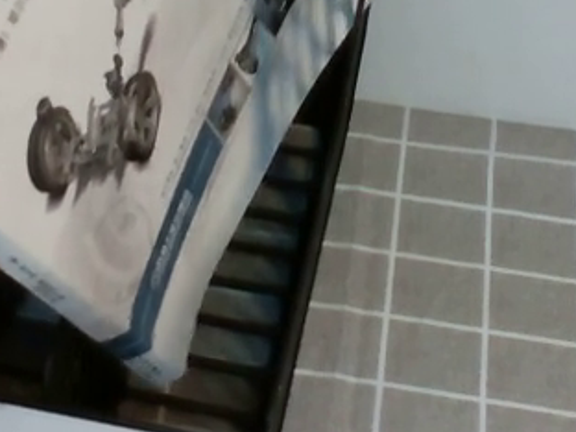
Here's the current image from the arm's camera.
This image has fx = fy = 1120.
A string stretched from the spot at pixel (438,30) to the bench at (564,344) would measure 175 mm.
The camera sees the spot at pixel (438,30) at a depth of 590 mm.
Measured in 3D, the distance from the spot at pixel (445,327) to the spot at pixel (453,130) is 133 mm.
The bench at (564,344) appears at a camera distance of 539 mm.
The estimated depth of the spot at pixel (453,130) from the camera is 624 mm.
